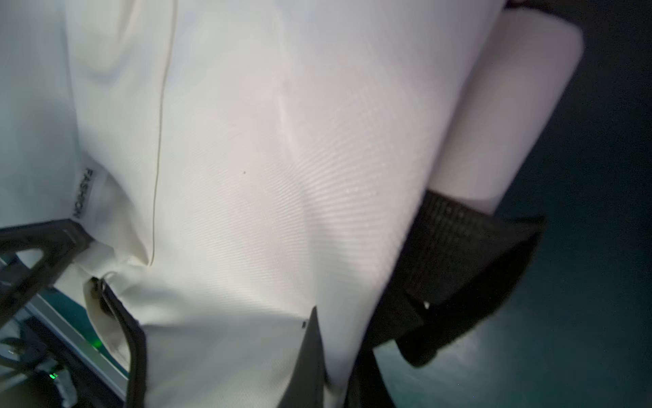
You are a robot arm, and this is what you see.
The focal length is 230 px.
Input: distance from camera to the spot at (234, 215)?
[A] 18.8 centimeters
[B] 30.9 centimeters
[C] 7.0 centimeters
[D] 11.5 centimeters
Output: [D] 11.5 centimeters
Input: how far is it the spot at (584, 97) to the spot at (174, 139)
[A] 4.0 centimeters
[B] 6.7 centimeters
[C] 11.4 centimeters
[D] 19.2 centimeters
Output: [D] 19.2 centimeters
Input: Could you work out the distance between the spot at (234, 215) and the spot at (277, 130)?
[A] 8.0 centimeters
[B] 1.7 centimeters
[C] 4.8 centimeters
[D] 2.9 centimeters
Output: [C] 4.8 centimeters
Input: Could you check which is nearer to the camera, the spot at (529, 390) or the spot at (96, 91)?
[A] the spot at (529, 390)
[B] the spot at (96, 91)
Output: [A] the spot at (529, 390)
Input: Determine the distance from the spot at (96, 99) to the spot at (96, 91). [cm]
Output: 0.4 centimeters
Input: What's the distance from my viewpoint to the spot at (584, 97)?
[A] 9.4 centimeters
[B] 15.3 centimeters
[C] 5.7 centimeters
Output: [A] 9.4 centimeters
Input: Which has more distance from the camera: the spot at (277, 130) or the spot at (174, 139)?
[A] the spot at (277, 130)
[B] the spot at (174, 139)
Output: [B] the spot at (174, 139)
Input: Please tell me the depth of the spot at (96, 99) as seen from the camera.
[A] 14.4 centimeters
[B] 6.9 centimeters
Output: [A] 14.4 centimeters
